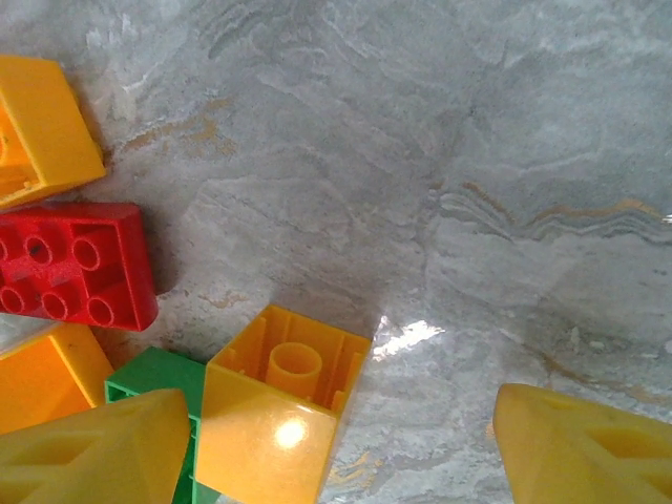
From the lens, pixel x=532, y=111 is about eight centimetres away.
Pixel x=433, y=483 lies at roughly twelve centimetres from the camera.
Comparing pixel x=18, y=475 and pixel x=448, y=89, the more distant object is pixel x=448, y=89.
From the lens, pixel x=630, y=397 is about ten centimetres away.
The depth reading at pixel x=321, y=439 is nine centimetres.
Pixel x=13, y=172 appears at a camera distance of eleven centimetres.
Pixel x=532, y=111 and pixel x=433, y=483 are eleven centimetres apart.
